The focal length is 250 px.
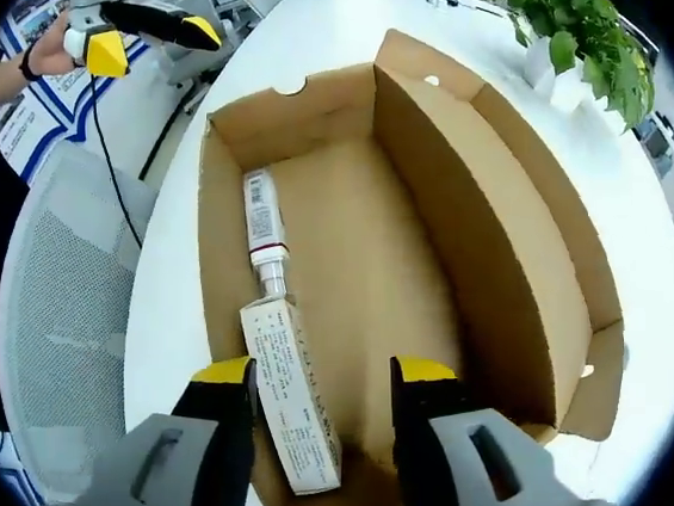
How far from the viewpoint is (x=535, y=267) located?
0.360 feet

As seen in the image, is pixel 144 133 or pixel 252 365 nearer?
pixel 252 365

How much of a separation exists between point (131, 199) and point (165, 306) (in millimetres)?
148

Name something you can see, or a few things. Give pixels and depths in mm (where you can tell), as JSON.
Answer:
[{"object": "slim white carton", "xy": [291, 397], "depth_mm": 112}, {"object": "mesh chair", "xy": [70, 314]}, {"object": "tube", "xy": [261, 224], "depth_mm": 186}, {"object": "plant", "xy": [572, 28]}]

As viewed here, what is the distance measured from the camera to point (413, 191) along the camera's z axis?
20.6cm

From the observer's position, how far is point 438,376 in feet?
0.259

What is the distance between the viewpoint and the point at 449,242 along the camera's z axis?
0.560 feet

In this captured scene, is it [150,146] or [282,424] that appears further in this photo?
[150,146]

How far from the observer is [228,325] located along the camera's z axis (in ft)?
0.407

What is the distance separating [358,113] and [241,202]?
5.38 inches

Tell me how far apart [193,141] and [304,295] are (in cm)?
27.5

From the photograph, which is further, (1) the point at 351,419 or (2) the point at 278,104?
(2) the point at 278,104

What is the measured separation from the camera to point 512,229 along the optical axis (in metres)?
0.114

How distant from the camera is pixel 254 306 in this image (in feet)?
0.432

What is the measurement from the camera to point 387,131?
20.9cm

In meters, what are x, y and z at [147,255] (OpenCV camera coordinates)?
(-0.213, 0.004, 0.226)

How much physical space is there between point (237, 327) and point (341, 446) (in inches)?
4.61

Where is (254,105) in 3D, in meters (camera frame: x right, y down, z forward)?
(-0.066, -0.122, 0.174)
